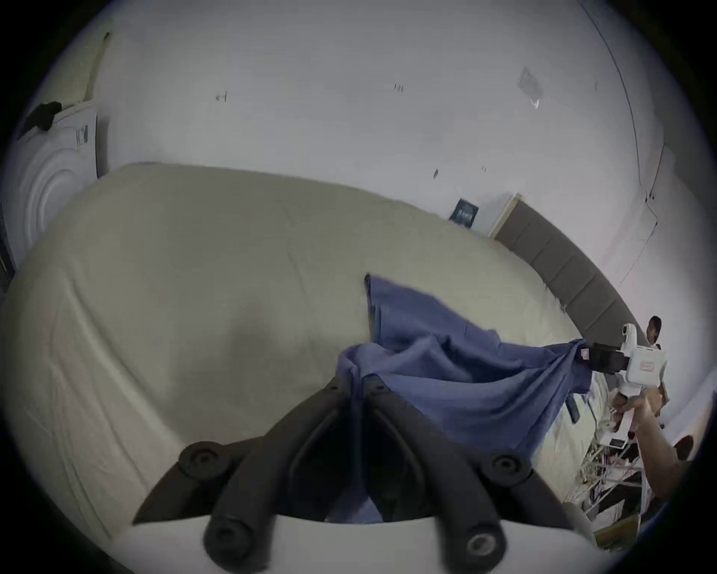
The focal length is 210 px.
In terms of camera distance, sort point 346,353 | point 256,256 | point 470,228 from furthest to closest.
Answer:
point 470,228
point 256,256
point 346,353

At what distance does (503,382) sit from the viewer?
0.256 meters

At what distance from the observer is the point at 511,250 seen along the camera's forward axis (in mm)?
1015

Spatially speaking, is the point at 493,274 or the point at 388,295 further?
the point at 493,274

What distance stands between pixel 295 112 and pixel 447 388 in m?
0.907

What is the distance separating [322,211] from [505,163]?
110.6 cm

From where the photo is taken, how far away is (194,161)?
0.570 m

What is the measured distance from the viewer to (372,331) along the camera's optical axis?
0.291 meters

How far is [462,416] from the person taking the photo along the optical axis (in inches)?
8.42

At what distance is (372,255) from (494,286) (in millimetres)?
430

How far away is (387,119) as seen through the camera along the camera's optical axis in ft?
2.167

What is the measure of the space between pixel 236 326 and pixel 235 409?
0.098m

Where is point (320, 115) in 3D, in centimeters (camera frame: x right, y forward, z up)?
(-14.2, 60.6, 63.7)

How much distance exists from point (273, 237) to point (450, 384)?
379 mm

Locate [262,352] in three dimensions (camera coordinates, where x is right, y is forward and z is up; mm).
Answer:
(-108, 216, -73)

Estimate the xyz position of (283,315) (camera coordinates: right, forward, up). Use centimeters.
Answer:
(-9.8, 26.2, -3.5)

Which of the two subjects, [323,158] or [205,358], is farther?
[323,158]

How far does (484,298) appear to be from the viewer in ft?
1.638

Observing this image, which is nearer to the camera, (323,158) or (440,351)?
(440,351)

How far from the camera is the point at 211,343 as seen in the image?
196 mm

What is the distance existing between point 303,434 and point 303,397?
157mm

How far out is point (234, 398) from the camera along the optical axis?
0.169 metres

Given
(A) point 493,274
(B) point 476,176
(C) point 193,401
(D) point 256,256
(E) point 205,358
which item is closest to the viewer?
(C) point 193,401
